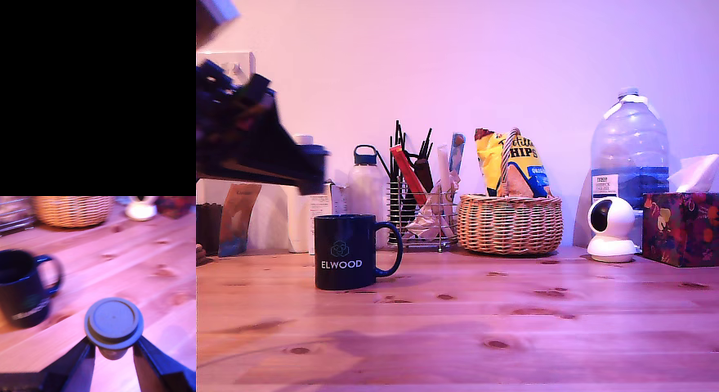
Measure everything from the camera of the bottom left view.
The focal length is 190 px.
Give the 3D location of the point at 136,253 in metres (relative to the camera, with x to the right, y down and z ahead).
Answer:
(0.096, -0.100, 0.452)

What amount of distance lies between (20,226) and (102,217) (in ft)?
0.73

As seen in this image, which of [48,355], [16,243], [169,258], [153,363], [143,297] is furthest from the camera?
[16,243]

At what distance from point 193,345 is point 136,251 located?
262 mm

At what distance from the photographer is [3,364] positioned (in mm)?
258

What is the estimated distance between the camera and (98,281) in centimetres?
37.9

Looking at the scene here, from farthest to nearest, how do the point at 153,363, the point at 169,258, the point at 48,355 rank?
the point at 169,258 → the point at 48,355 → the point at 153,363

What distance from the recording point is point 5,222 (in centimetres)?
47.8

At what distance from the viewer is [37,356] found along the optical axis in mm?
266

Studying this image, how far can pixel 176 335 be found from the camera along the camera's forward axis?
0.29m

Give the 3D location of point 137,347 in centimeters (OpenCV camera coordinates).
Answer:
(2.3, 3.1, 10.7)

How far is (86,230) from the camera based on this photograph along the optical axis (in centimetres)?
52.7

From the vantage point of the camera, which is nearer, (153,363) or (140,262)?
(153,363)

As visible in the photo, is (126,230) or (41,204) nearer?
(41,204)

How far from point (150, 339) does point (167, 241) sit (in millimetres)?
314

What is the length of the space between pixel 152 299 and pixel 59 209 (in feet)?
1.08

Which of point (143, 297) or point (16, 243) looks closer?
point (143, 297)

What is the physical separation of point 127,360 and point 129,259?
0.811 feet

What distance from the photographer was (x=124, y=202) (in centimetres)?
67.8

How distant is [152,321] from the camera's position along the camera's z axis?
12.17 inches

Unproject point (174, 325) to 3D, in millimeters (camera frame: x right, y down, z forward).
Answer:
(127, 53, 304)

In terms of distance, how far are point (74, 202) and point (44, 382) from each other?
0.49m

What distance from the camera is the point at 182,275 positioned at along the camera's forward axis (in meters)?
0.40
